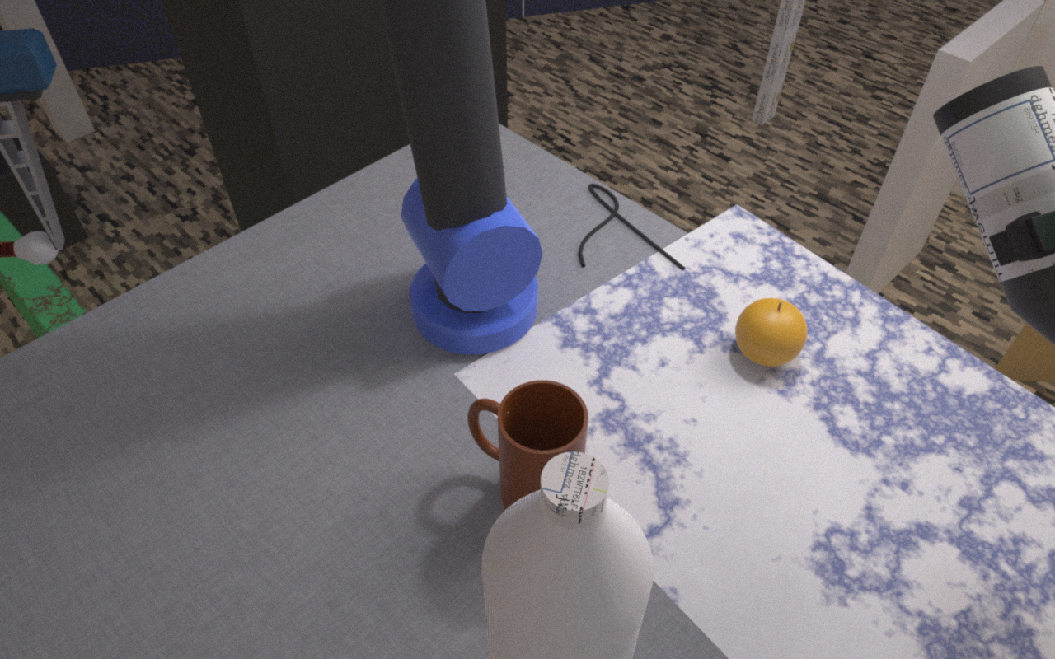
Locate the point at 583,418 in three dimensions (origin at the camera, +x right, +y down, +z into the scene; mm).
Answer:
(44, 69, 617)

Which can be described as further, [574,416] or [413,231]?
[413,231]

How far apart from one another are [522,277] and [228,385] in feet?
1.012

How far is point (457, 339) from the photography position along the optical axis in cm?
78.4

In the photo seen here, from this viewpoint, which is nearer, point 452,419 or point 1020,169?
point 1020,169

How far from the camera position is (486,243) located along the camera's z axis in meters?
0.708

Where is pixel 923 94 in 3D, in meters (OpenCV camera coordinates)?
(0.848, -0.504, 1.688)

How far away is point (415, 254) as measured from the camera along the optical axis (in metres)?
0.906

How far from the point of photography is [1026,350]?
1911 millimetres

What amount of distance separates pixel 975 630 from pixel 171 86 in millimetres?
3058

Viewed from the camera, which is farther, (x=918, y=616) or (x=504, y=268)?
(x=504, y=268)

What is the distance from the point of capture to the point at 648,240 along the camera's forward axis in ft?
3.008

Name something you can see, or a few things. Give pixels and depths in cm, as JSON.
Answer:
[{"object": "bottle", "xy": [566, 570], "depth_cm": 36.0}, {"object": "bulb", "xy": [30, 248], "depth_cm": 56.8}]

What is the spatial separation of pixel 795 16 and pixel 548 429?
226.6 centimetres

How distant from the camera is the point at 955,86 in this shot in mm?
1632

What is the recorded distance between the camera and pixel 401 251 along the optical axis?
0.909m

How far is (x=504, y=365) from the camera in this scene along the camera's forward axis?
794 mm

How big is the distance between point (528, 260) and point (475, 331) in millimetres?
91
